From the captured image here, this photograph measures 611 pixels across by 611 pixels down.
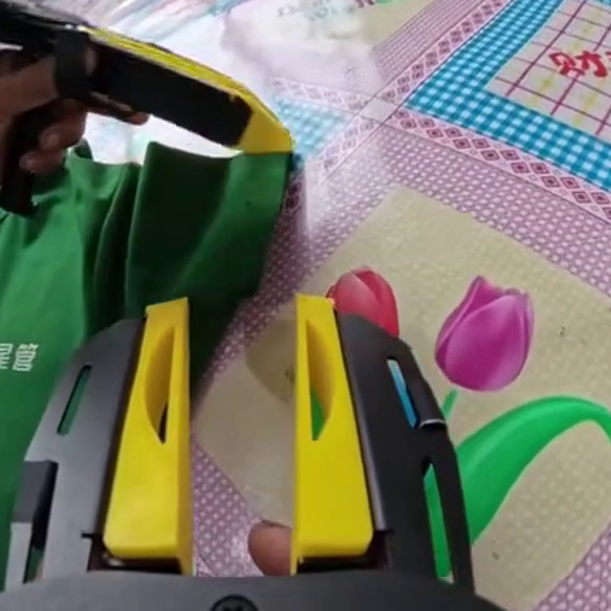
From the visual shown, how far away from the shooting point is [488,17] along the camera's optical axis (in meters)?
0.283

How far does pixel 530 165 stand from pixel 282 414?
208 mm

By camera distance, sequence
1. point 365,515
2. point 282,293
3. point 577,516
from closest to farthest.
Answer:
point 365,515 < point 577,516 < point 282,293

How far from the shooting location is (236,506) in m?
0.196

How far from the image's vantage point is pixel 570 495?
15.0cm

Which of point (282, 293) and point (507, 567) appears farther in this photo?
point (282, 293)

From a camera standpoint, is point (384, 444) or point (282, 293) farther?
point (282, 293)

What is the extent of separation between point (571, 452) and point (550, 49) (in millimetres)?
290

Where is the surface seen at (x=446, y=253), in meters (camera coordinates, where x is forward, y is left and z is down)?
(0.215, -0.078, -0.028)

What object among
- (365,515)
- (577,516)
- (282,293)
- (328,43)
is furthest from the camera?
(328,43)

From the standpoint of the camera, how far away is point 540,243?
0.653ft

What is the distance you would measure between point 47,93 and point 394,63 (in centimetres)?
25.7

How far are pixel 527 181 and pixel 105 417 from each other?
24.5 centimetres

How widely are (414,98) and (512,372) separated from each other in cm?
20.1

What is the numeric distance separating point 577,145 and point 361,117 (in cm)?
14.9

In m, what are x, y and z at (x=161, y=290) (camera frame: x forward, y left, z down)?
(0.240, 0.090, -0.010)

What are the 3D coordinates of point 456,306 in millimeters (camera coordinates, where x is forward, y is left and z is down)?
(202, -78, 0)

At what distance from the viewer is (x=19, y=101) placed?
0.486 feet

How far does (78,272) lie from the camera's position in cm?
28.9

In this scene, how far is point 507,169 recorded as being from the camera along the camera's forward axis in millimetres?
223

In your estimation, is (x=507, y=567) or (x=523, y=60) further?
(x=523, y=60)

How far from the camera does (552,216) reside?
0.665 feet

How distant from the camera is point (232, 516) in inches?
7.64
